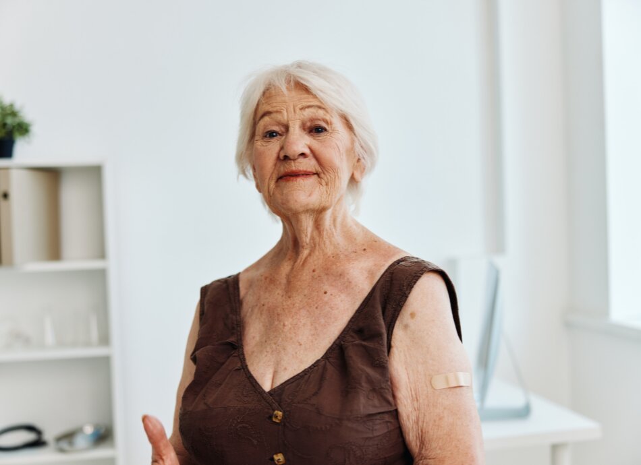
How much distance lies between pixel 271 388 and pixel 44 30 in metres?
2.32

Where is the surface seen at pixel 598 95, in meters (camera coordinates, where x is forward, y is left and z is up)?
(2.99, -1.24, 0.61)

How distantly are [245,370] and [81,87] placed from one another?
2.08 metres

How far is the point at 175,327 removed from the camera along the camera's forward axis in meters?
3.00

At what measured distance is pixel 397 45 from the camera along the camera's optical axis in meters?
3.16

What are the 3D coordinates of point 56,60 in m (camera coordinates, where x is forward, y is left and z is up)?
(2.91, 1.15, 0.75)

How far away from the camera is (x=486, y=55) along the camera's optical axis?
3250 mm

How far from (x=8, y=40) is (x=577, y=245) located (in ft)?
9.01

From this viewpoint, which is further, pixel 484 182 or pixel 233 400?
pixel 484 182

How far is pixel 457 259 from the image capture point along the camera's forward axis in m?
3.12

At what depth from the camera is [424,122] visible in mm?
3188

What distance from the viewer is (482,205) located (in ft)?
10.6

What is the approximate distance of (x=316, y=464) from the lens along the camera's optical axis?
1173mm

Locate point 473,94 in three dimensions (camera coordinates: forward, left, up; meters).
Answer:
(3.23, -0.74, 0.67)

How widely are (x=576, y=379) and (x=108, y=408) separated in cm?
219

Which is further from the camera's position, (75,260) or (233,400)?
(75,260)

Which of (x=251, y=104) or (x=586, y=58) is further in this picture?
(x=586, y=58)

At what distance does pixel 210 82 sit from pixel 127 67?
0.37 meters

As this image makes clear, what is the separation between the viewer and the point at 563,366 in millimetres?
3289

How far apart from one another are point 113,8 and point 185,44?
1.11 feet

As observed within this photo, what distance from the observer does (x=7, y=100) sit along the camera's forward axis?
2877mm
